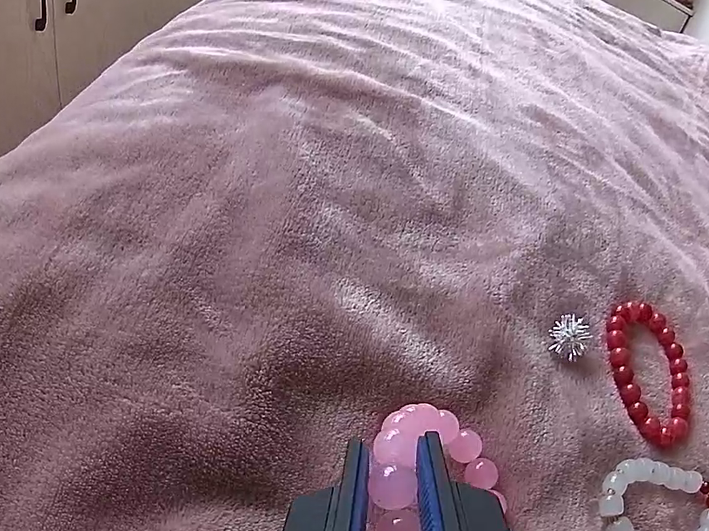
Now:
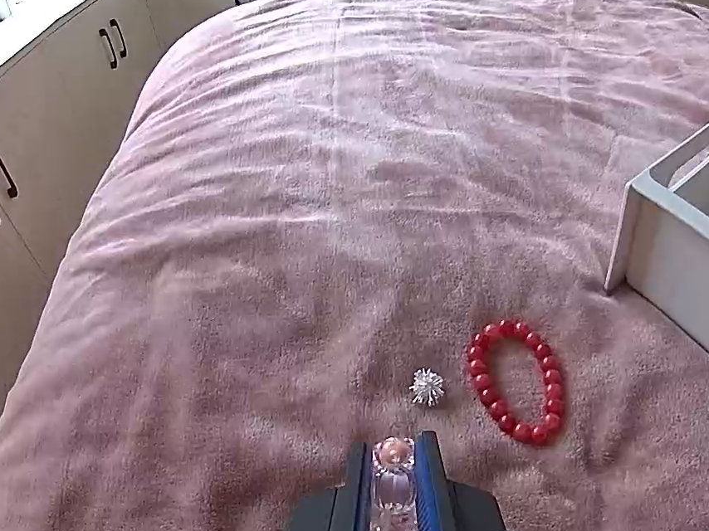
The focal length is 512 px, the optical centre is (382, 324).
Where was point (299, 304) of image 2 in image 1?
[435, 189]
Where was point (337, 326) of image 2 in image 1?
[478, 229]
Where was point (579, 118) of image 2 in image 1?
[708, 163]
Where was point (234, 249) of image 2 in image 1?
[365, 104]
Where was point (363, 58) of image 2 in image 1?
[515, 16]
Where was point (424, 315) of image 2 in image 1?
[572, 262]
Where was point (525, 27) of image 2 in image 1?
[660, 69]
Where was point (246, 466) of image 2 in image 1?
[337, 344]
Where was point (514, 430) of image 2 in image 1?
[644, 422]
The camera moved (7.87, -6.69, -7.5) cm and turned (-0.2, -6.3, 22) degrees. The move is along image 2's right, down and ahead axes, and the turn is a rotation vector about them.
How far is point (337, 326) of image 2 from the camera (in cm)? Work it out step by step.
In image 1: (478, 229)
Lens distortion: small
Corrected for the turn = (478, 229) rotated by (0.2, 6.3, -22) degrees = (492, 184)
Shift in x = 492 - 337 = 155 px
Pixels from centre = 492 - 382 = 110 px
Depth = (focal length · move right - pixels from centre · move ahead) / shift = (512 · 7.87 - 110 · (-7.5)) / 155 = (4029.44 - (-825)) / 155 = 4854.44 / 155 = 31.3 cm
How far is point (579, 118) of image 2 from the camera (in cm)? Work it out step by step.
In image 1: (708, 163)
Lens distortion: too large to triangulate
Estimated depth ≈ 43.1 cm
